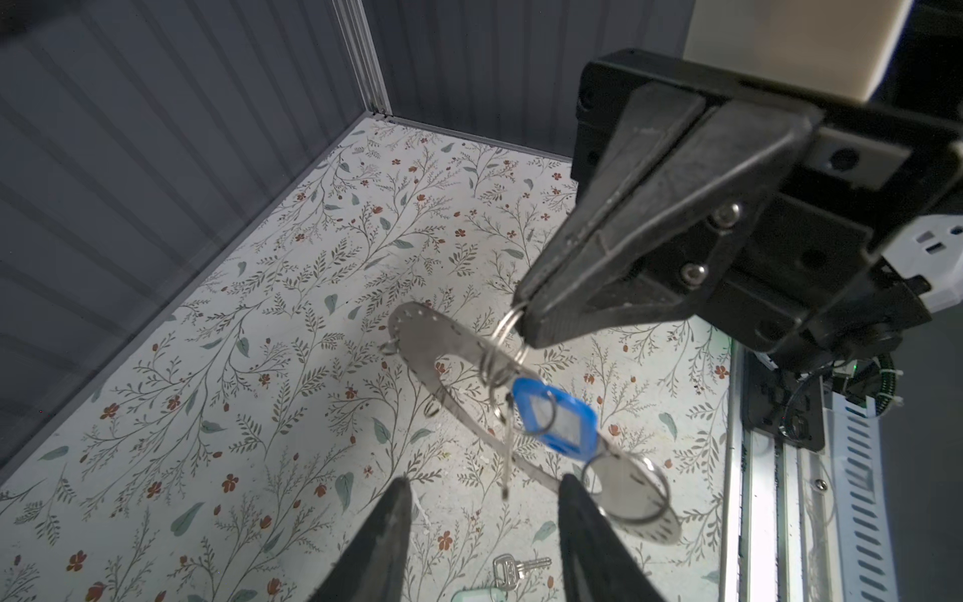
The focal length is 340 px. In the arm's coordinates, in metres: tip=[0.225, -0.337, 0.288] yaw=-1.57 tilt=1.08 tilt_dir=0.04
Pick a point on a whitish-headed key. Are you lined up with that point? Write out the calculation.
Whitish-headed key: pixel (509, 571)
Going straight down, the gripper lands at: (503, 538)
Offset right in the picture ~ 0.005 m
Offset up in the picture ~ -0.024 m
Picture right, in the arm's axes = (cos(yaw), sin(yaw)) = (cos(-1.57), sin(-1.57)) = (0.001, -1.000)
Picture up, in the arm's axes = (-sin(yaw), cos(yaw)) = (1.000, 0.001)
Move = offset right * picture right + offset up * picture up = 0.005 * (0.001, -1.000) + (-0.024) * (1.000, 0.001) = (-0.024, -0.005) m
Target = tip + move = (0.225, -0.337) + (-0.024, -0.005) = (0.201, -0.342) m
Length of the move = sqrt((-0.024)**2 + (-0.005)**2) = 0.025 m
Lined up (within 0.02 m)? 0.025 >= 0.02, so no
